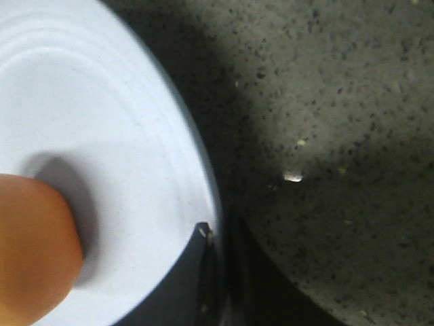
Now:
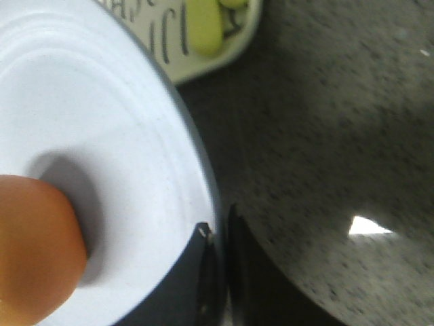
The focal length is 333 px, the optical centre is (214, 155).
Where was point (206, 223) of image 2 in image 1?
on the gripper
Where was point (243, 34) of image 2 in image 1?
out of view
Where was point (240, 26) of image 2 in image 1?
out of view
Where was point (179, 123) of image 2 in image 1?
moved
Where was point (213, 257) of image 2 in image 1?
on the gripper
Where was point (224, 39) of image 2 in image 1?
out of view
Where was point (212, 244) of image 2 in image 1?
on the gripper
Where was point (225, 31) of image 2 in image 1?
out of view
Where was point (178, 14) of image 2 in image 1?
out of view
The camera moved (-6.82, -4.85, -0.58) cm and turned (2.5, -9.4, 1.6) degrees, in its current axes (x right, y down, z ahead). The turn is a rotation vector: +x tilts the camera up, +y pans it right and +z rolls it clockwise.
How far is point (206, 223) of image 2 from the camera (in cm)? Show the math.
In image 1: it moves with the camera, so can't triangulate
Depth: about 11.0 cm
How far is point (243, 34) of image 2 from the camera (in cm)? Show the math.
In image 1: out of view, so can't triangulate
Depth: about 17.9 cm
